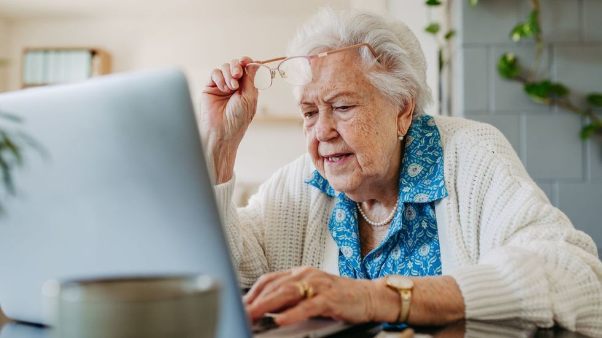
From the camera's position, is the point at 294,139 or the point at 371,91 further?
the point at 294,139

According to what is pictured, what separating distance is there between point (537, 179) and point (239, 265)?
166 cm

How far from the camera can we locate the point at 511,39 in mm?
2410

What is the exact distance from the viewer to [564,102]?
237 cm

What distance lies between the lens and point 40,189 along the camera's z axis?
0.52 m

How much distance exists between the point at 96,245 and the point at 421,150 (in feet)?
3.23

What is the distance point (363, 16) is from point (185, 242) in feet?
3.32

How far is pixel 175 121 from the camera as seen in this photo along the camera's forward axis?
44 cm

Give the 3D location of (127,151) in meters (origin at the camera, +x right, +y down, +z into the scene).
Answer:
(-0.16, -0.02, 0.46)

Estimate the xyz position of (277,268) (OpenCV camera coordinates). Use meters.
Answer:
(-0.06, 0.27, 1.40)

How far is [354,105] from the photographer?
1.28 meters

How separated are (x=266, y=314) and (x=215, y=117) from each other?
73 centimetres

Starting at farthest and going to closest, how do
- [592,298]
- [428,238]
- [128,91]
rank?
[428,238], [592,298], [128,91]

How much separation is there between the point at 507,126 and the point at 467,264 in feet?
4.90

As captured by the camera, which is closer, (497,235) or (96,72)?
(497,235)

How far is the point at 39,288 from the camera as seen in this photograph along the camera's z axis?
0.60 meters

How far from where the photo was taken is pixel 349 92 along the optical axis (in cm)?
127

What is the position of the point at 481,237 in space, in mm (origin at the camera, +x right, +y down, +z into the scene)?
(385, 146, 1107)

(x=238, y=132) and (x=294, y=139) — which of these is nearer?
(x=238, y=132)

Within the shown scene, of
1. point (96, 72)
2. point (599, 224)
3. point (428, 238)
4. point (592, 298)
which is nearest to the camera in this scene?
point (592, 298)

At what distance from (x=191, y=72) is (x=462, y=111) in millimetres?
3756

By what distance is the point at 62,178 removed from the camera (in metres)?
0.51

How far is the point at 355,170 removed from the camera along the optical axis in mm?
1275
